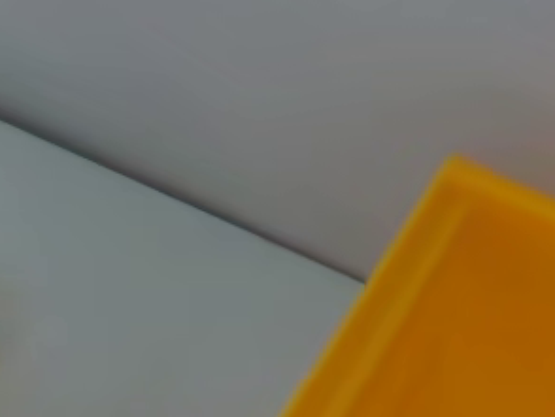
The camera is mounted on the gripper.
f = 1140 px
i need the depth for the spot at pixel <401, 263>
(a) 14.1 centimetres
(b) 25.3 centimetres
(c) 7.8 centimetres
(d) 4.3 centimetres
b
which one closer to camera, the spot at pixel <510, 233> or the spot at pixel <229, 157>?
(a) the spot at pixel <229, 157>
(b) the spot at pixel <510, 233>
b
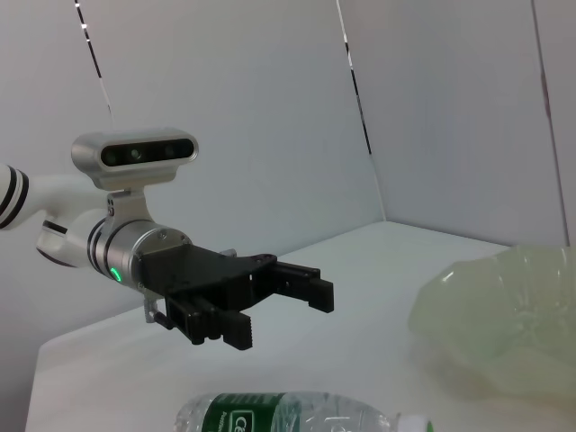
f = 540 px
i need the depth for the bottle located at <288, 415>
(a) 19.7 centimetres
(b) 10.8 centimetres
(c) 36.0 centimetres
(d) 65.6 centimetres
c
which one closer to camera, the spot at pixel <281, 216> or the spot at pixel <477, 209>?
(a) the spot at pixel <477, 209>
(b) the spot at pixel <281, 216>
a
